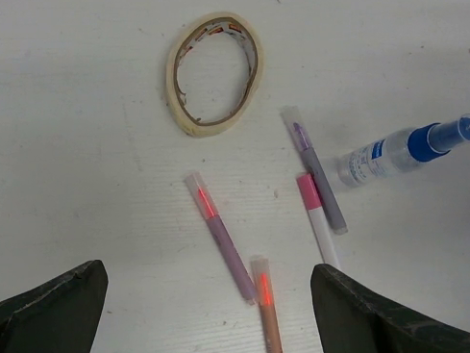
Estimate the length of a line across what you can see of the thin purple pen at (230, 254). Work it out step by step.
True size ≈ 11.9 cm
Opposite edges: (190, 174), (254, 301)
Size in the image = sqrt((254 - 190)^2 + (301 - 174)^2) = 142 px
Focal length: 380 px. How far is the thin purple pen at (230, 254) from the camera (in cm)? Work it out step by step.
Depth = focal length * true size / size in the image = 380 * 11.9 / 142 = 31.8 cm
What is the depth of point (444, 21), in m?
0.368
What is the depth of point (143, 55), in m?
0.316
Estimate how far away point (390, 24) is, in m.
0.358
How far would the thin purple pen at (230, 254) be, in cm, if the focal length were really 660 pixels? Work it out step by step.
Depth = focal length * true size / size in the image = 660 * 11.9 / 142 = 55.3 cm
